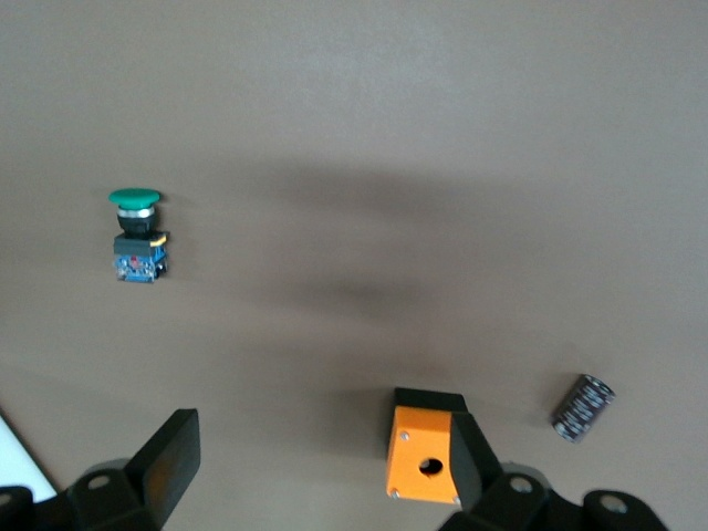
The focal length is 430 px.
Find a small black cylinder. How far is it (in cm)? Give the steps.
Location: (582, 407)
Opposite edges: (560, 435), (601, 380)
Apparent size = √((601 − 560)² + (435 − 380)²) = 69 px
Physical size ≈ 6.7 cm
Distance = focal length × physical size / apparent size = 430 × 6.7 / 69 = 41.8 cm
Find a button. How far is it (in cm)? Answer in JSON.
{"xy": [138, 235], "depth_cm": 36.7}
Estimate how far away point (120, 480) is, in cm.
10.7
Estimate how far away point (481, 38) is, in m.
0.327
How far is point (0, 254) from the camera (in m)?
0.402
